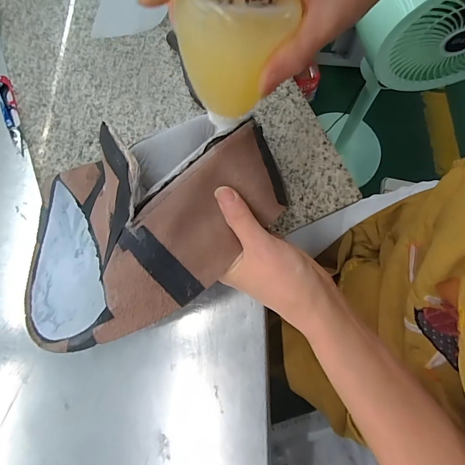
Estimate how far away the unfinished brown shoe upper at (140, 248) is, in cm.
26.3
